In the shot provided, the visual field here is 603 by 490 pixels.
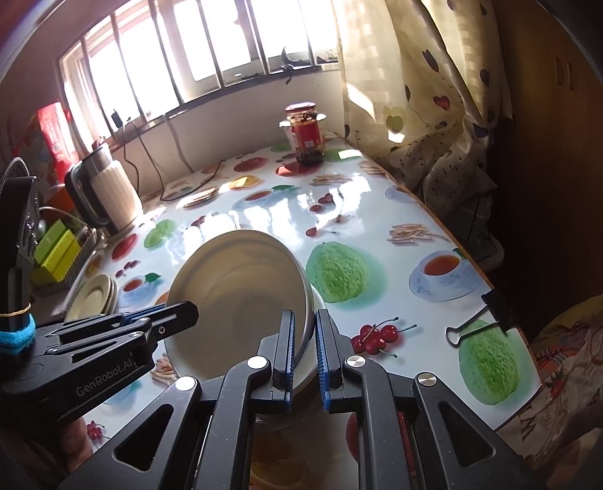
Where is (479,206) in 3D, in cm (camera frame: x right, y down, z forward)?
(54.5, -15.2, 54.3)

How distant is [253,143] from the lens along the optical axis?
0.651 metres

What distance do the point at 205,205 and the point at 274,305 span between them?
0.379 m

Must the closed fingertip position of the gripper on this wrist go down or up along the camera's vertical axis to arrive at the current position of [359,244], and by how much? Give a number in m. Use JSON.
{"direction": "up", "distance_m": 0.051}

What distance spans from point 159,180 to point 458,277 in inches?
32.77

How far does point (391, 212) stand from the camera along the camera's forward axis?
0.314 m

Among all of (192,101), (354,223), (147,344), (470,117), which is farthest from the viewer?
(192,101)

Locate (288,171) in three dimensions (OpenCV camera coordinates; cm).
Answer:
(-2.9, -18.6, 48.2)

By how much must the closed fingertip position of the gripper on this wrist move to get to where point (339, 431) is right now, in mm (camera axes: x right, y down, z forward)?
(30, 104, 16)

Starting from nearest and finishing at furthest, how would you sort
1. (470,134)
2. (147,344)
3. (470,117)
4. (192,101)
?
1. (147,344)
2. (470,117)
3. (470,134)
4. (192,101)

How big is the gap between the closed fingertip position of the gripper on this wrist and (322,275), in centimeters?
13.8

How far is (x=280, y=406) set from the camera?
0.062 metres

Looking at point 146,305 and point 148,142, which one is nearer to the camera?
point 146,305

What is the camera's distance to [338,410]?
63 mm

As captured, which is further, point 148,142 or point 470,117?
point 148,142

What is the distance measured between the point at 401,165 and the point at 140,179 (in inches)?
32.07

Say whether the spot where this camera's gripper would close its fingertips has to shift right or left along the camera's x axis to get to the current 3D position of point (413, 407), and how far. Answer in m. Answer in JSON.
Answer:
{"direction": "right", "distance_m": 0.036}

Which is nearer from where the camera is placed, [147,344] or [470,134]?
[147,344]

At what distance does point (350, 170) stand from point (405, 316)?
32.1cm

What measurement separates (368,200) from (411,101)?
0.377 metres

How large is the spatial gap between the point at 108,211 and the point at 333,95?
2.335 feet

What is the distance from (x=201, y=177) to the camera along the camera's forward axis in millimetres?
588

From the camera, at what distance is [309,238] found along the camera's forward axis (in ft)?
1.026

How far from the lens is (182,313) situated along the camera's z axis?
0.138 m

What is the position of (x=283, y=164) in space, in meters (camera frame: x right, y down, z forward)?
(-0.041, -0.219, 0.519)

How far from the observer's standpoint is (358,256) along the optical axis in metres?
0.272

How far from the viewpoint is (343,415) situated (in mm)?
155
